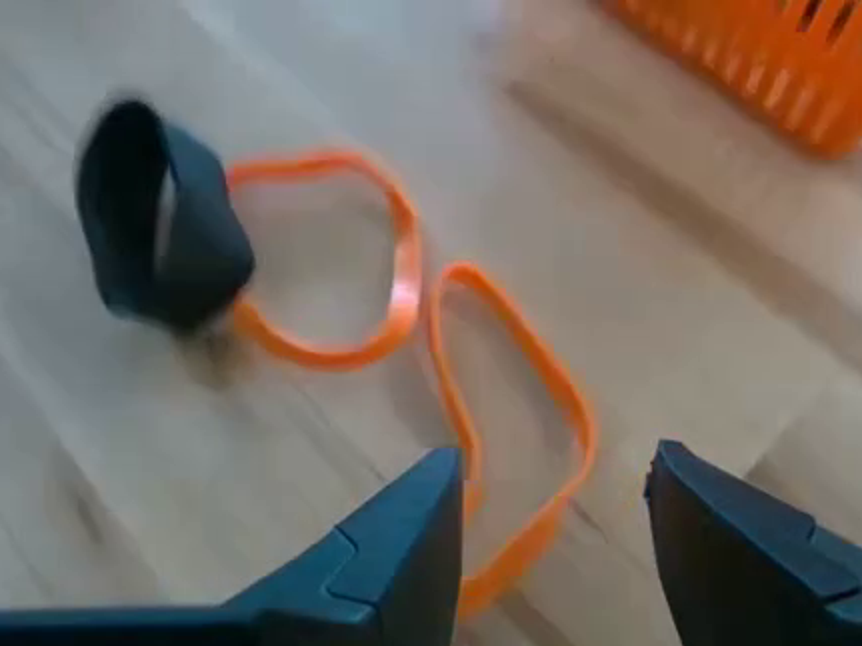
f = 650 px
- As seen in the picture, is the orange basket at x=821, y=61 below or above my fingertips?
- Above.
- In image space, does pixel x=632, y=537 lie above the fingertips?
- No.
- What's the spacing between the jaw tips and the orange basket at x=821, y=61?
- Approximately 11.1 cm.
